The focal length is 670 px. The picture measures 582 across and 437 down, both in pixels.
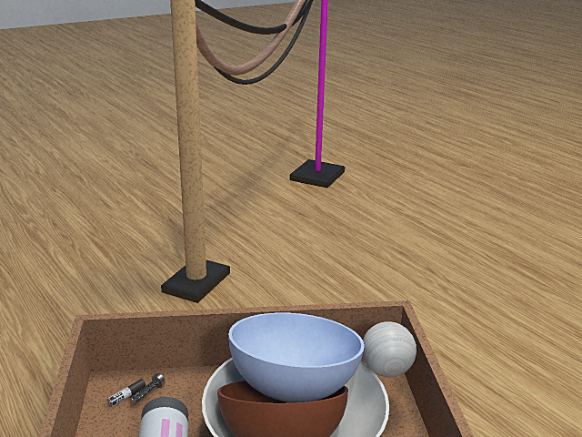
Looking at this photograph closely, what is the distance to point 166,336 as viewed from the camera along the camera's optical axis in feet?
2.491

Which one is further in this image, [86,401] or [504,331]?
[504,331]

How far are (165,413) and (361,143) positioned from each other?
939mm

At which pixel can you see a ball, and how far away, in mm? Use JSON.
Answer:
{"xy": [388, 349], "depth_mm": 672}

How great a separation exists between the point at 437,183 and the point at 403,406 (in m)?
0.637

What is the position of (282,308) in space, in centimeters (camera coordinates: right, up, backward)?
(-1.0, -10.2, -76.6)

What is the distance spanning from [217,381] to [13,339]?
0.302 meters

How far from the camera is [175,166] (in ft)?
4.377

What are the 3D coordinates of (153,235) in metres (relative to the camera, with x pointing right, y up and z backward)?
(-0.221, -0.027, -1.074)

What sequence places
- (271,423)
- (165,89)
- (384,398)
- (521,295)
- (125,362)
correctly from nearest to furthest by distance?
1. (271,423)
2. (384,398)
3. (125,362)
4. (521,295)
5. (165,89)

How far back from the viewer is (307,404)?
593mm

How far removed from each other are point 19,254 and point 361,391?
1.930 ft

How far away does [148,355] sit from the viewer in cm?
76.8

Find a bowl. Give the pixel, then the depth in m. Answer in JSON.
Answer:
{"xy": [295, 349], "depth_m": 0.726}

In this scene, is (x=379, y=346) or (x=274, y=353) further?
(x=274, y=353)

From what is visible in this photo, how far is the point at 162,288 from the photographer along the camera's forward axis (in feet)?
3.016

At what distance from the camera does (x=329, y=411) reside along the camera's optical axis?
606 mm

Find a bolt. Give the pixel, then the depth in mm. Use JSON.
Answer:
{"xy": [155, 383], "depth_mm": 740}

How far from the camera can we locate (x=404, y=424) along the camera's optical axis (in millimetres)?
705

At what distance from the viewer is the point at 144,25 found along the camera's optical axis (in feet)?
8.560

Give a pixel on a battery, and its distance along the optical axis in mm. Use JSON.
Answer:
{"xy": [125, 392], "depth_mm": 726}
